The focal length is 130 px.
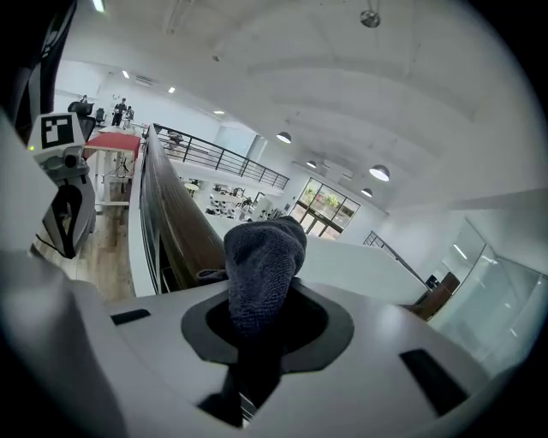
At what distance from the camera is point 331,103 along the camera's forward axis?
234.0 centimetres

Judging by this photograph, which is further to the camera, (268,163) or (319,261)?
(268,163)

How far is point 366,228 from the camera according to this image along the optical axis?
538.2 centimetres

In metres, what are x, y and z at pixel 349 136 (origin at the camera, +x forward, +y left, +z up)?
(3.114, -2.183, 2.349)

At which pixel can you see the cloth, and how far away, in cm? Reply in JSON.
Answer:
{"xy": [263, 255], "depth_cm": 9.0}

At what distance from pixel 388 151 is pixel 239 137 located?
6007 millimetres

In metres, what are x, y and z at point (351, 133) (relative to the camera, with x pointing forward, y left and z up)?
(2.942, -2.142, 2.349)

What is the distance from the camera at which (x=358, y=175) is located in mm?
4958

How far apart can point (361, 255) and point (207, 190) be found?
4780 millimetres

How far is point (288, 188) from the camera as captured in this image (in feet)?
24.727

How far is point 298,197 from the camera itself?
732.6 cm

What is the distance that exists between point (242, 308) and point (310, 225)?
7413 millimetres

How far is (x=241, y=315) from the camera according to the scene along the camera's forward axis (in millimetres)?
74

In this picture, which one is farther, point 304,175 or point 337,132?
point 304,175

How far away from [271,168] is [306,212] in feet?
10.247

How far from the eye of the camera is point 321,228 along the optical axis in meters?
6.864

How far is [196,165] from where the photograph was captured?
3482 mm

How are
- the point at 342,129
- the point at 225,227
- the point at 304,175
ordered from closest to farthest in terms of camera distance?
1. the point at 225,227
2. the point at 342,129
3. the point at 304,175

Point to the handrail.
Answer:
[175, 221]
